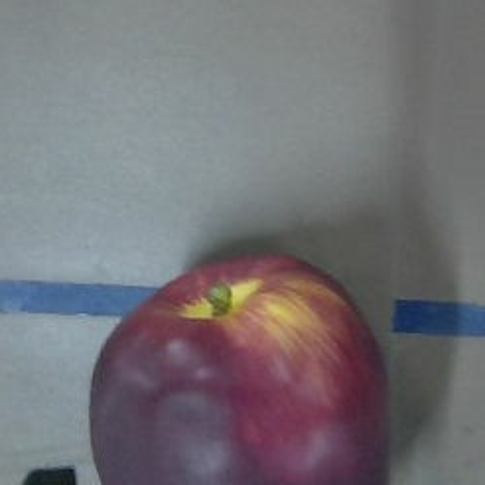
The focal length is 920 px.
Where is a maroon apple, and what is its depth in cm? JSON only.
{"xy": [237, 389], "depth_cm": 21.3}
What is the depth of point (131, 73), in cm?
26.2
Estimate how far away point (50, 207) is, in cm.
27.1
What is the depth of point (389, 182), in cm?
25.8
